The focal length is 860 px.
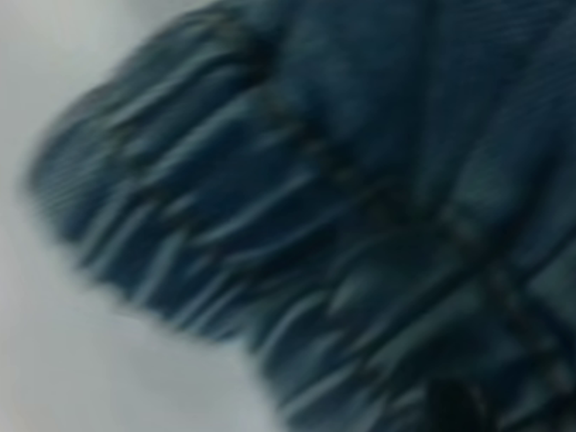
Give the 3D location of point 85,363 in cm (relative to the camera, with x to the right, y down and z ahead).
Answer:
(-6.8, 5.0, 29.3)

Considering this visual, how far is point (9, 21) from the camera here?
0.810 ft

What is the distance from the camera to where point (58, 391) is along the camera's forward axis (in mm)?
305

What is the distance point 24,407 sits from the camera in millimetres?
317

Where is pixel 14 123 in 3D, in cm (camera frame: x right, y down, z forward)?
(-8.2, -2.8, 26.1)

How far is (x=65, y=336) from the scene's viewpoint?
0.291 metres

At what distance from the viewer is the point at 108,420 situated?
300mm

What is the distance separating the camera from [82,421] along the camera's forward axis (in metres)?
0.306

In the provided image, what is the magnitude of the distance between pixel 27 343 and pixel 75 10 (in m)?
0.124

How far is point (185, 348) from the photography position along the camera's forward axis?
270 mm

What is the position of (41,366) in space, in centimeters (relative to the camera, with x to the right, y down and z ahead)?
(-8.6, 5.2, 30.4)

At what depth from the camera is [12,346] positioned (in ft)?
1.002

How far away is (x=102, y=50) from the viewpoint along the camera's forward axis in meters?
0.236

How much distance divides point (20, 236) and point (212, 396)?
0.080 meters
